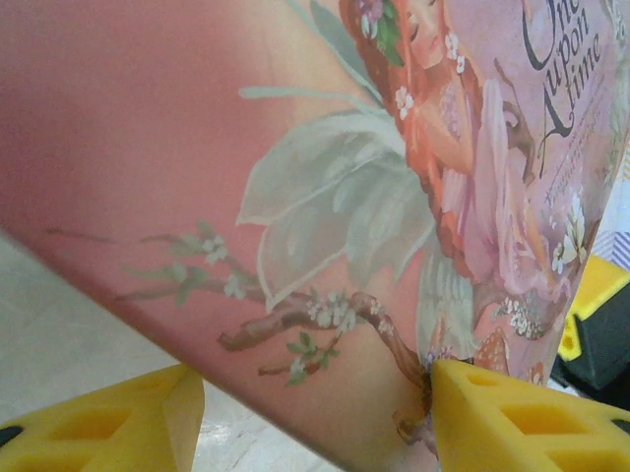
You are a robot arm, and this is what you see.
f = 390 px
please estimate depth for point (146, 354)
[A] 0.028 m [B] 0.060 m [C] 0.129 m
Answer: [C]
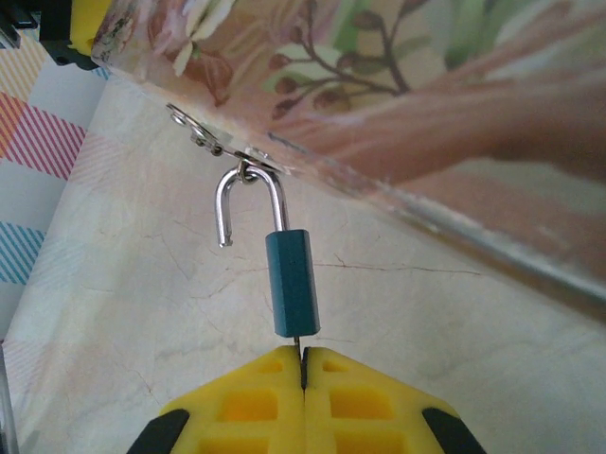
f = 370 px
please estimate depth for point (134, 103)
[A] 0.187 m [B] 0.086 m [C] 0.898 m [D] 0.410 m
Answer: [D]
